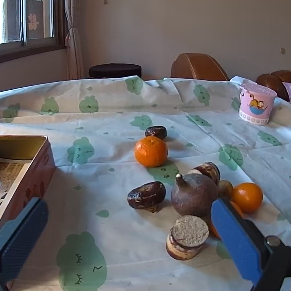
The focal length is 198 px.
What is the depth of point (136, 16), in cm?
213.2
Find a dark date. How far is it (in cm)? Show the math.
Pixel: (146, 194)
Edges: (129, 192), (164, 197)
Span in pixels = √((164 − 129)² + (197 − 192)²) = 35 px
True span ≈ 3.7 cm
Distance = focal length × true span ÷ span in pixels = 198 × 3.7 ÷ 35 = 20.9 cm
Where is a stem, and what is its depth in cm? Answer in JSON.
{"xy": [180, 181], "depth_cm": 18.6}
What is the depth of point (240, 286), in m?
0.115
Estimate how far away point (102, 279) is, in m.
0.133
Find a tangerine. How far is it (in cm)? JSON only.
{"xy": [151, 151], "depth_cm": 25.8}
